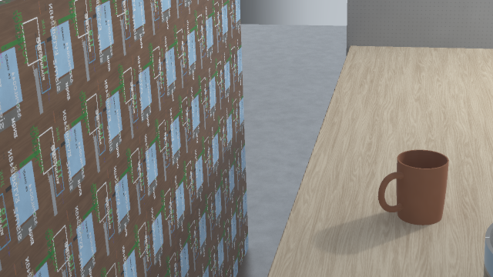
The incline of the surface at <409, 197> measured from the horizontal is 87 degrees.
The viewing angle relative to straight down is 69 degrees.
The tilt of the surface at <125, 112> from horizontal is 90 degrees.
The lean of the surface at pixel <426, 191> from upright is 2 degrees.
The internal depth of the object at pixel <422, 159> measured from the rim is 3 inches.
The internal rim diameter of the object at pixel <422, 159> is 3 inches.
